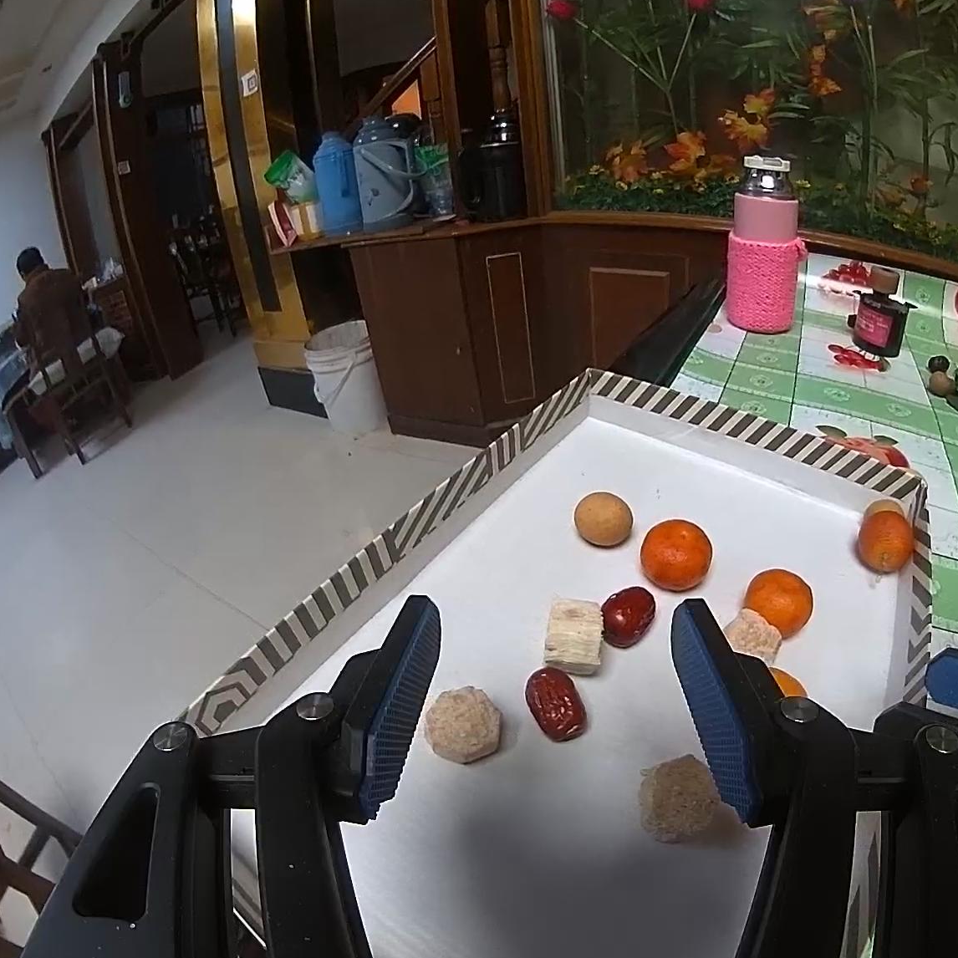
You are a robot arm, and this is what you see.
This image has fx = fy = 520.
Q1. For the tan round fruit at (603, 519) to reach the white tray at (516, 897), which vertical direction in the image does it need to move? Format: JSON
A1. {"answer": "down"}

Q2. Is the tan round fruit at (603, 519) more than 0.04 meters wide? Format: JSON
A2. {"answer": false}

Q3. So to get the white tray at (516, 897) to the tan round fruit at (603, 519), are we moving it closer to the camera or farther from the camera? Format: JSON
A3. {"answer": "farther"}

